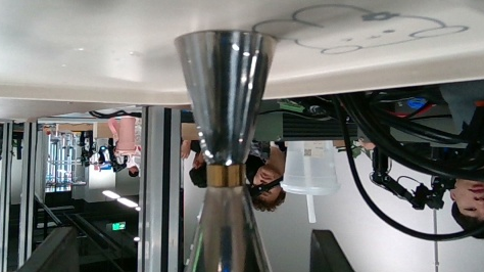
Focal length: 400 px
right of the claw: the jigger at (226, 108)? Yes.
